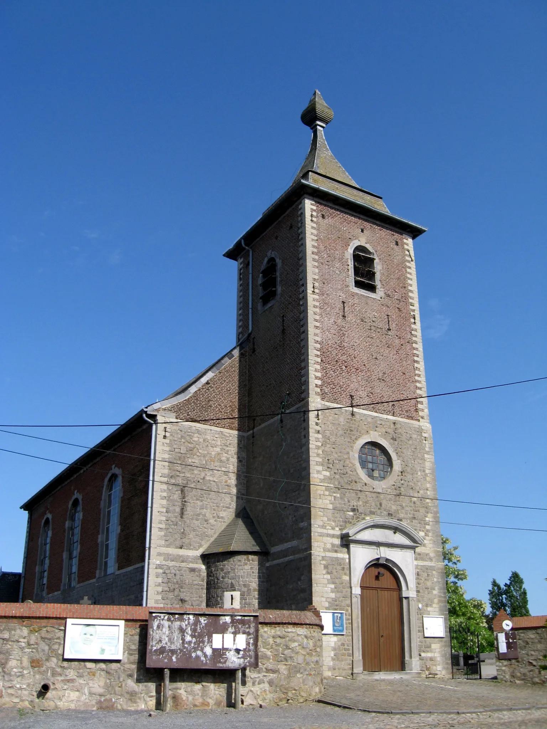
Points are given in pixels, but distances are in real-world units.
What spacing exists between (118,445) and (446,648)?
10.8 meters

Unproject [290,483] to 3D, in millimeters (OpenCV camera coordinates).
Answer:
(425, 2993, 18172)

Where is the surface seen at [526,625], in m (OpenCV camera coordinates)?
(5.46, 5.64, 15.62)

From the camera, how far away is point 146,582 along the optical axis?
1753 cm

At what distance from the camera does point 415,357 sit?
69.4 feet

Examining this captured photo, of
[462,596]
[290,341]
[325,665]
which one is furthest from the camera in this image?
[462,596]

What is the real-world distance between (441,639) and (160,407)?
9.23 m

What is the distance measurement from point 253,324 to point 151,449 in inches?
217

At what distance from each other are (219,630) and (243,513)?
796cm

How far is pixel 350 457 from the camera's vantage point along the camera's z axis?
18.3 metres

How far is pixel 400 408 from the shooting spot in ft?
65.6

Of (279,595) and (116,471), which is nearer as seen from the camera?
(279,595)

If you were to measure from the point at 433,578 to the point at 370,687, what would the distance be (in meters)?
4.64

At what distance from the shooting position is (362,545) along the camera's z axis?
57.0ft

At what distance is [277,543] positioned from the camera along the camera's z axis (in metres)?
18.0

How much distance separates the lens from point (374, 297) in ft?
69.7

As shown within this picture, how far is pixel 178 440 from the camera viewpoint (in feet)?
63.3

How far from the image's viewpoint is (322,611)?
16.3 meters

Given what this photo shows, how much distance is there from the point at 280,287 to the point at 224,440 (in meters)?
4.88

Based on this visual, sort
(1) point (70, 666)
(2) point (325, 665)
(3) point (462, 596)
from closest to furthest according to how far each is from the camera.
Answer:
(1) point (70, 666) < (2) point (325, 665) < (3) point (462, 596)

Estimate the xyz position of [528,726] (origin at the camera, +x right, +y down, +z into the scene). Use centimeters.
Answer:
(367, 523, 1043)

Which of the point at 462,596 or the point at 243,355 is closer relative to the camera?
the point at 243,355

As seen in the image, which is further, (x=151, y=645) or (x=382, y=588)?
(x=382, y=588)
